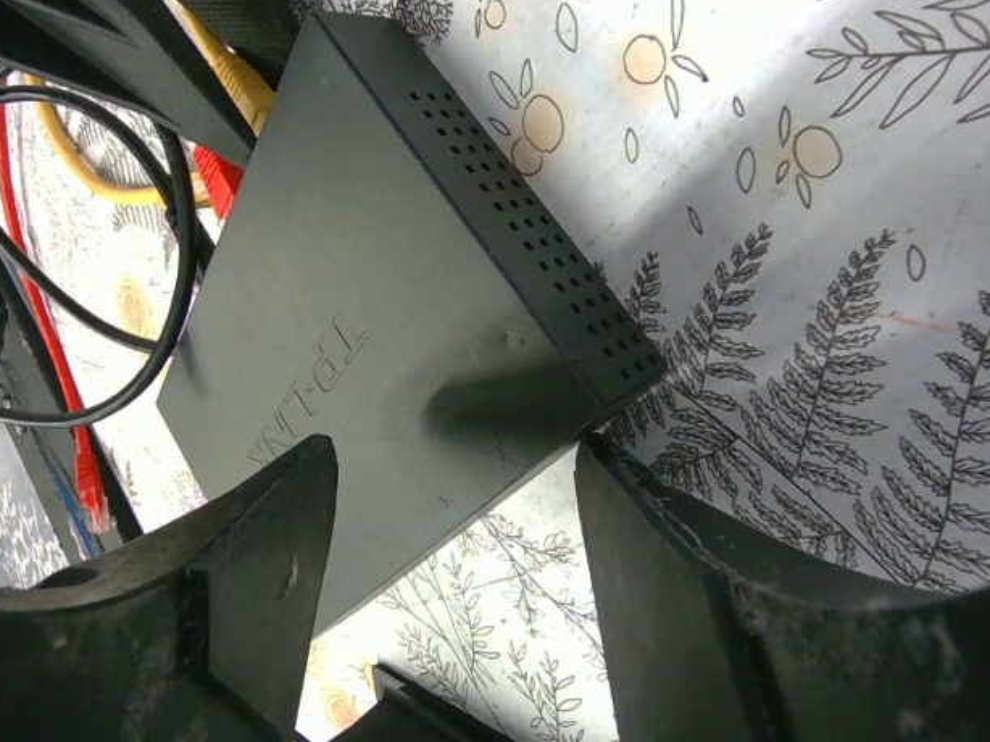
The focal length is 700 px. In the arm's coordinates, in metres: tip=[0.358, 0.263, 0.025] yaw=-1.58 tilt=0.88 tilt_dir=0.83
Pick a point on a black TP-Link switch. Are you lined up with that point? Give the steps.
Black TP-Link switch: at (411, 329)
Where the gripper would land if lowered straight down: (455, 448)
Offset right in the image ≈ -0.009 m
Offset up in the image ≈ 0.025 m
Image right, in the arm's axes = (cos(yaw), sin(yaw)) = (cos(-1.58), sin(-1.58)) = (-0.009, -1.000)
Image up, in the arm's axes = (-sin(yaw), cos(yaw)) = (1.000, -0.009)
Move = offset right * image right + offset up * image up = -0.009 * (-0.009, -1.000) + 0.025 * (1.000, -0.009) = (0.025, 0.009) m
New position = tip + move = (0.358, 0.263) + (0.025, 0.009) = (0.383, 0.272) m
Distance to move = sqrt(0.025^2 + 0.009^2) = 0.027 m
Lined up (within 0.02 m)? 0.027 >= 0.02, so no
